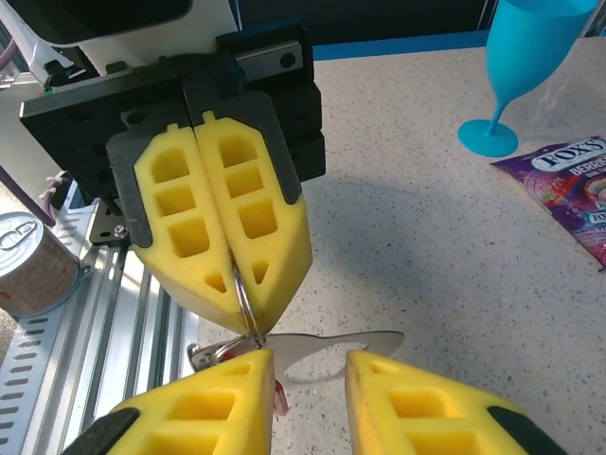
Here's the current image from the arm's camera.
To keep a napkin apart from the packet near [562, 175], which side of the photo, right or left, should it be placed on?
left
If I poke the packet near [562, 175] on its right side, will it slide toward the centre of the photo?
yes
